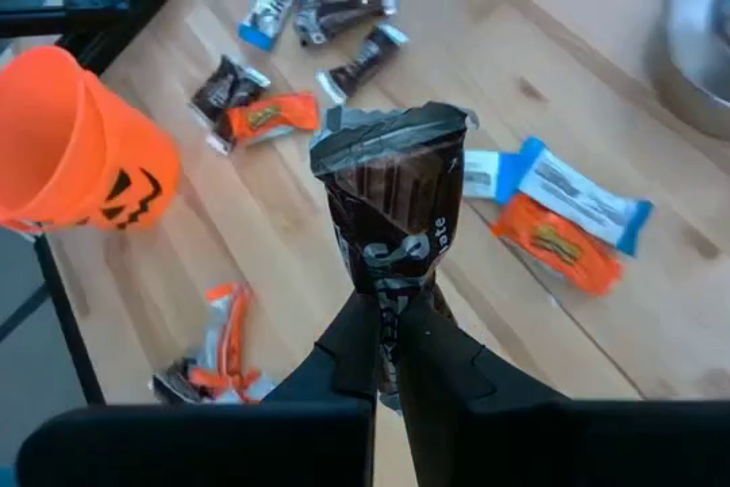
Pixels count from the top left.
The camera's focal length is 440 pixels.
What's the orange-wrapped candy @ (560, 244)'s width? Approximately 3.0 cm.
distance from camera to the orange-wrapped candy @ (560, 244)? The depth is 26.5 cm.
